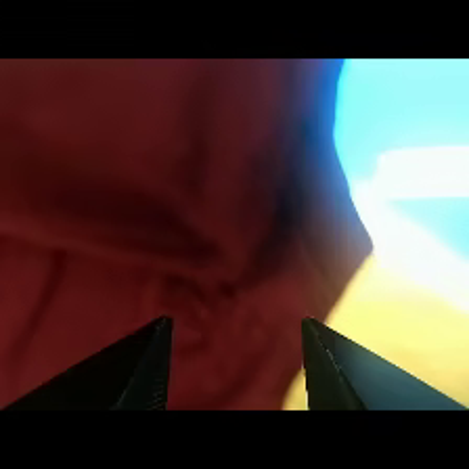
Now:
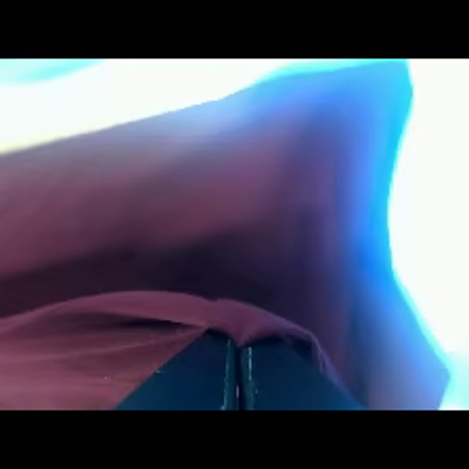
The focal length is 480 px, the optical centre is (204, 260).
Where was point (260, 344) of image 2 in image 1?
on the gripper
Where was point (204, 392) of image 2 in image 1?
on the gripper
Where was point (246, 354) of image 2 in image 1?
on the gripper
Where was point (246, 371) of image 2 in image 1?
on the gripper
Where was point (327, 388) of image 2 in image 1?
on the gripper
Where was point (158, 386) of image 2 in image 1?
on the gripper
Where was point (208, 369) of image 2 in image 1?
on the gripper
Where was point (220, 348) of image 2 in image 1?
on the gripper
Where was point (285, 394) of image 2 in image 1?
on the gripper
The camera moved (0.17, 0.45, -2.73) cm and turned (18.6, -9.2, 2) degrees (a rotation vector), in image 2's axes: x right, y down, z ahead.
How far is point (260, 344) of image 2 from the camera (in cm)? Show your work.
Same point in image 1: it moves with the camera, so can't triangulate
Estimated depth ≈ 13.9 cm
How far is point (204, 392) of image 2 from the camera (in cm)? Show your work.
Same point in image 1: it moves with the camera, so can't triangulate
Estimated depth ≈ 10.9 cm
